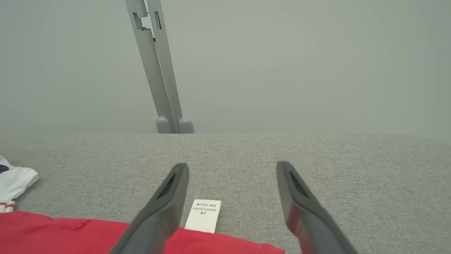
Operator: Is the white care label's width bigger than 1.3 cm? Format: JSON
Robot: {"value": true}
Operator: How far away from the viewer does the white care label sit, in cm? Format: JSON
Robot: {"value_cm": 20.1}
